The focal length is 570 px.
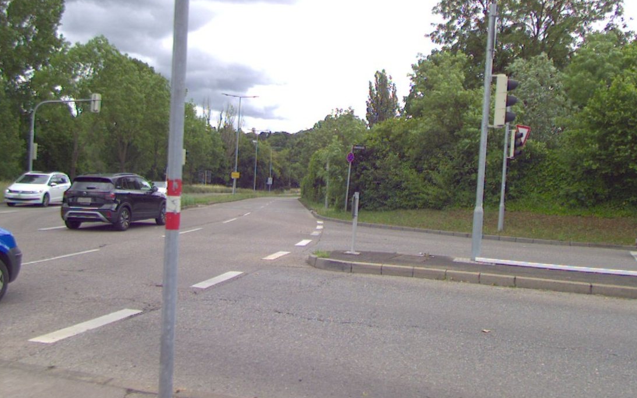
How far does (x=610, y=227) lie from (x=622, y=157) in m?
2.23

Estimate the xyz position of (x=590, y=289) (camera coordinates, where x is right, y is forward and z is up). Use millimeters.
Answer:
(3807, 8231, -1215)

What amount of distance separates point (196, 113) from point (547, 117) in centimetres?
6281

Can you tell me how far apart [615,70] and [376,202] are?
10039 mm

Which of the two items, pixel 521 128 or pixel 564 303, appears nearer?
pixel 564 303

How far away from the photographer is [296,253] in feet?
37.2

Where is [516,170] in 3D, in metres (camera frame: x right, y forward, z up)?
(7.22, 21.30, 1.00)

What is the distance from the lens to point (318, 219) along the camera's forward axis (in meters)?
22.9

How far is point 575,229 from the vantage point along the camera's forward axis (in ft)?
59.9

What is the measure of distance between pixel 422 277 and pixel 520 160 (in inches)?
544

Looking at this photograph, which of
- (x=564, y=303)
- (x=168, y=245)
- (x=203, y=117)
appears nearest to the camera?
(x=168, y=245)

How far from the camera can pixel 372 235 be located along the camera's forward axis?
1660cm

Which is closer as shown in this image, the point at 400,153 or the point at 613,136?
the point at 613,136

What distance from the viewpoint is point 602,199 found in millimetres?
19610

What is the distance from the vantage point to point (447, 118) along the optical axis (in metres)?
23.9

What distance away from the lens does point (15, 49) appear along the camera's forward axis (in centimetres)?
5208

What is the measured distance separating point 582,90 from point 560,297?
14401 millimetres

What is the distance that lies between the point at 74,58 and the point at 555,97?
33.2 m

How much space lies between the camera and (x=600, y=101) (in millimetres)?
18462

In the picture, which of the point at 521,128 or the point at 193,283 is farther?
the point at 521,128

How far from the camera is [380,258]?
9554 millimetres

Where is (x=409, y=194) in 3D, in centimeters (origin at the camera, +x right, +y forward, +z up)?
(361, 2293, 18)

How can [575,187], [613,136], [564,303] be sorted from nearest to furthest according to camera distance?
[564,303]
[613,136]
[575,187]
